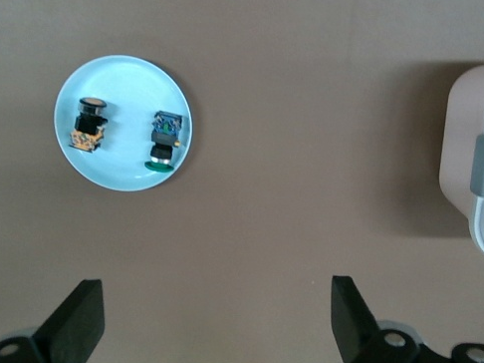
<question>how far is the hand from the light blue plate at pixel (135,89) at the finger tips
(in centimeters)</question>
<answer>40.7</answer>
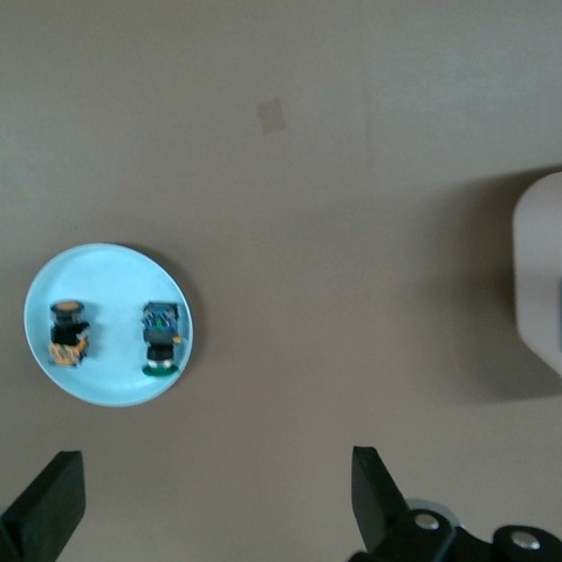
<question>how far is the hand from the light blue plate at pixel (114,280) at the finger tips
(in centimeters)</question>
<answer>36.8</answer>
